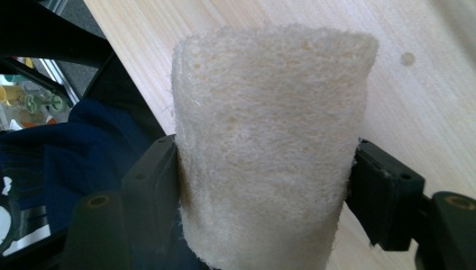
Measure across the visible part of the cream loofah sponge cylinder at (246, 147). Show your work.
Real size ≈ 5.4 cm
Endpoints: (179, 147), (355, 147)
Apparent size = 355 − 179 = 176 px
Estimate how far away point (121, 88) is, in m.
0.31
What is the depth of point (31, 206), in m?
0.26
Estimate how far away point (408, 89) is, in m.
0.12
